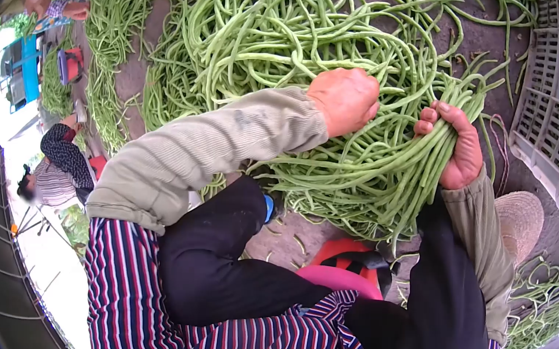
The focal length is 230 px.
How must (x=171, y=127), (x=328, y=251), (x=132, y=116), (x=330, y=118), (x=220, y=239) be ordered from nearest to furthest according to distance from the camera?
(x=171, y=127) → (x=330, y=118) → (x=220, y=239) → (x=328, y=251) → (x=132, y=116)

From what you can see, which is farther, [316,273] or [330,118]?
[316,273]

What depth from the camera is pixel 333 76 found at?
24.1 cm

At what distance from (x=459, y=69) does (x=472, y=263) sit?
33.3 cm

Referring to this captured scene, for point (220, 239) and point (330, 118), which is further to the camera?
point (220, 239)

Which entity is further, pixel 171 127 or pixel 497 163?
pixel 497 163

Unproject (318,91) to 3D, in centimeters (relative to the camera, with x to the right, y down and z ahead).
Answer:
(4.3, -9.4, 24.0)

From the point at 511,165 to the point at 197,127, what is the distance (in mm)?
572

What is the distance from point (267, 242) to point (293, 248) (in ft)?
0.308

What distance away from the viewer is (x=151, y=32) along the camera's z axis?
0.541m

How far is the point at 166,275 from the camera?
0.587 feet

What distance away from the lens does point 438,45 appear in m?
0.276

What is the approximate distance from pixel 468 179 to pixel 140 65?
3.003ft

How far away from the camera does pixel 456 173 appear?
21.0 cm

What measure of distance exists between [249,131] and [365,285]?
1.408ft

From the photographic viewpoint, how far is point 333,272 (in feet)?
1.479

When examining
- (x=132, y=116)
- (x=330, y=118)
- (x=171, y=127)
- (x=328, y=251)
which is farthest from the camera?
(x=132, y=116)

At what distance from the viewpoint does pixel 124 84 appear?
27.33 inches

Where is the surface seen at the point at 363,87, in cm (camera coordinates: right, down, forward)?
(9.3, -9.8, 22.7)

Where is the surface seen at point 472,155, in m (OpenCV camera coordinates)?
(0.219, -0.021, 0.188)

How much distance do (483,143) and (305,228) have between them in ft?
1.670

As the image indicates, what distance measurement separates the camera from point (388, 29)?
0.302m

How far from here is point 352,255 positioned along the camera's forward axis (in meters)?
0.508
